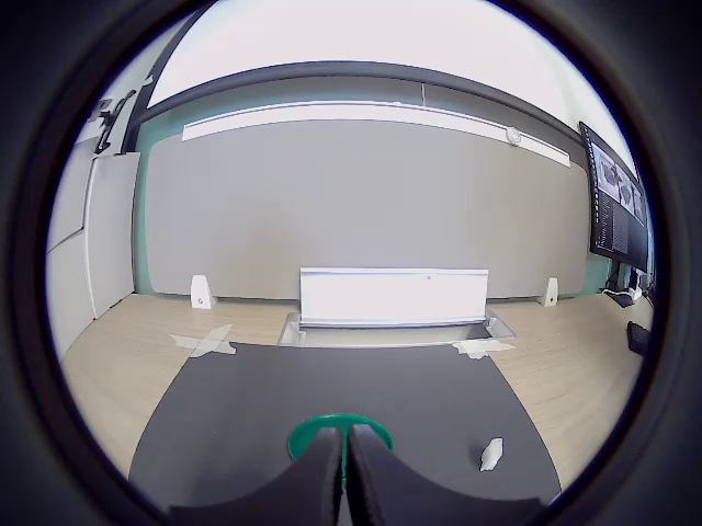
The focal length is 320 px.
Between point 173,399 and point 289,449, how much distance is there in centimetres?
14.6

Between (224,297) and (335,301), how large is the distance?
0.214m

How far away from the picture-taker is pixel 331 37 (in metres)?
0.354

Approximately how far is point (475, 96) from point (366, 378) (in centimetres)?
51.9

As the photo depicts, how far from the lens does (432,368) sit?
0.347m

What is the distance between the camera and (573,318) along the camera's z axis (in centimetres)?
44.4

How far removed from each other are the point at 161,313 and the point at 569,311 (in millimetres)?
812

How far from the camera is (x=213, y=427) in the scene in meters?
0.220

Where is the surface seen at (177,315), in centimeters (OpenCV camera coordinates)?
(-31.4, 7.7, 45.4)

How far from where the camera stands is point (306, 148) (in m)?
0.444

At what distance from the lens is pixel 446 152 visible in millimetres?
448

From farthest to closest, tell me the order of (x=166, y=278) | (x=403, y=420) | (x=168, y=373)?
1. (x=166, y=278)
2. (x=168, y=373)
3. (x=403, y=420)

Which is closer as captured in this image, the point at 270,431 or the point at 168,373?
the point at 270,431

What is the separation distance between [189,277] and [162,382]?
27.4 centimetres

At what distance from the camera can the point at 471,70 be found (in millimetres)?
382

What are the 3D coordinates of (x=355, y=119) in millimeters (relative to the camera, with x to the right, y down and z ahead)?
(3, -238, 432)

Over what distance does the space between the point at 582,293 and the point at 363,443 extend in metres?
0.778

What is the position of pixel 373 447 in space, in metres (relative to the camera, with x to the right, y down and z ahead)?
(0.005, 0.042, 0.061)

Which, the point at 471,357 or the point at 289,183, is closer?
the point at 471,357

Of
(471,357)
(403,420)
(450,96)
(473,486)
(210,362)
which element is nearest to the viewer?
(473,486)

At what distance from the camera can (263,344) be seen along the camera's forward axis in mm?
393

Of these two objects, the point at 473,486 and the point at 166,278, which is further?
the point at 166,278

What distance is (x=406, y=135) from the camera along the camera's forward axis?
441mm
